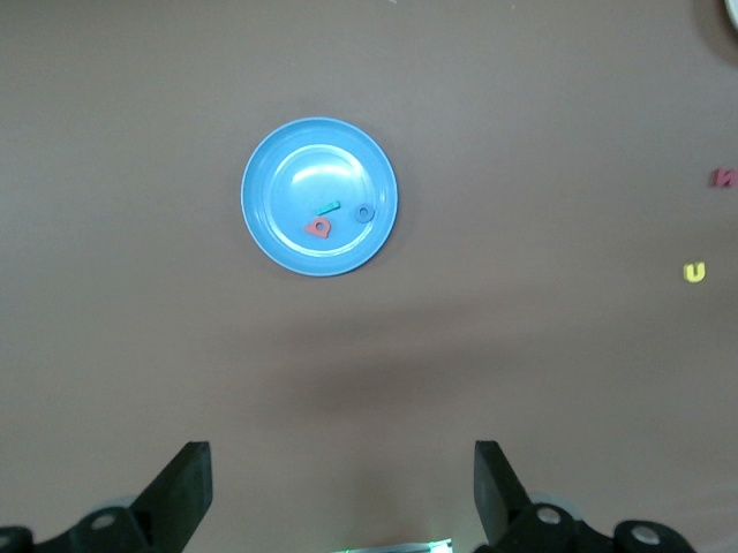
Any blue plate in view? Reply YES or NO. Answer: YES
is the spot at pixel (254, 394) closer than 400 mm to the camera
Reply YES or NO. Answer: NO
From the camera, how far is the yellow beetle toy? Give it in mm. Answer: I can't tell, because I don't see any yellow beetle toy.
